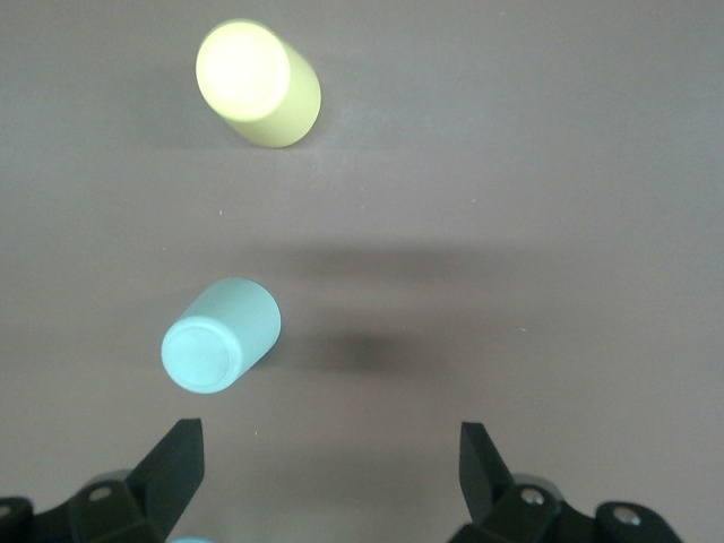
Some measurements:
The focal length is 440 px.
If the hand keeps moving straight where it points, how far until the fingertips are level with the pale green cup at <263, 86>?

11.6 cm

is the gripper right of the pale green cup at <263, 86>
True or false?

true

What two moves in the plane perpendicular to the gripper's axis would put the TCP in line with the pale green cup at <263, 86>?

left by 4.9 cm and up by 15.9 cm

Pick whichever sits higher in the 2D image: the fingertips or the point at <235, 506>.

the fingertips

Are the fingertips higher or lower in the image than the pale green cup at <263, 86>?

lower

